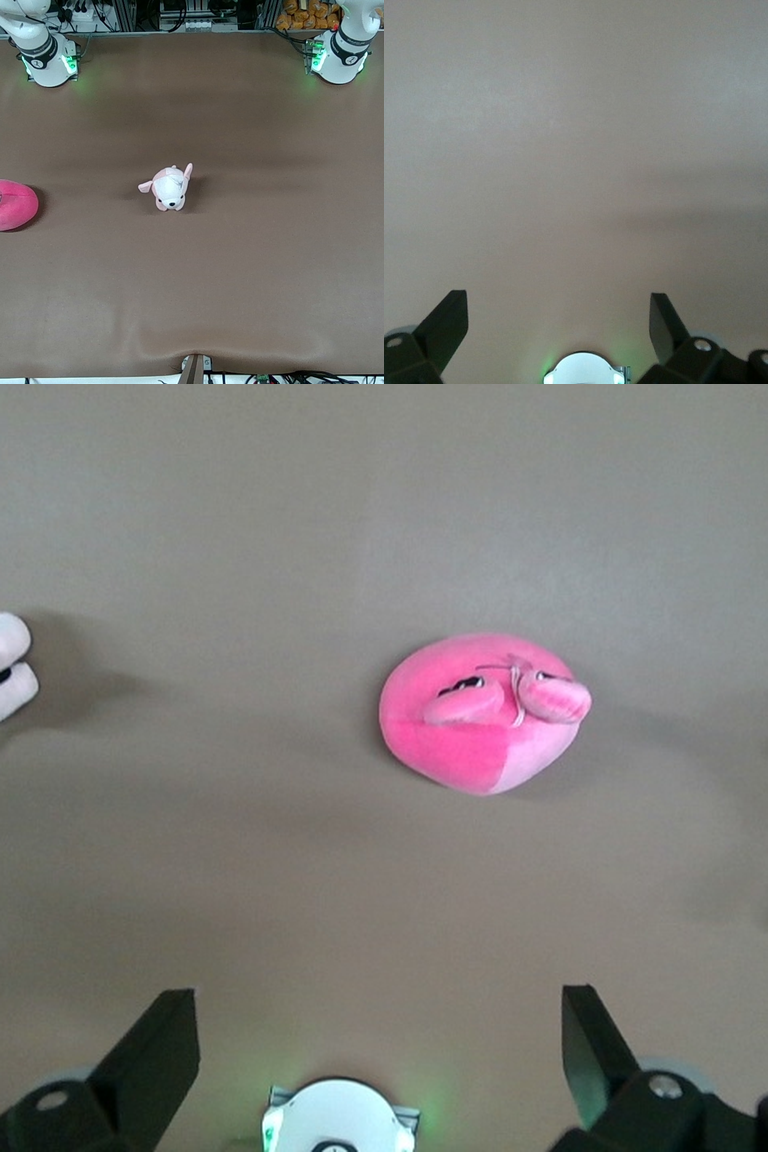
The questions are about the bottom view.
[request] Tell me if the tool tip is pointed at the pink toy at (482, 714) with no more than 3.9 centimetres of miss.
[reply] no
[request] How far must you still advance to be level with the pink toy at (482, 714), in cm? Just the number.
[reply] 35.1
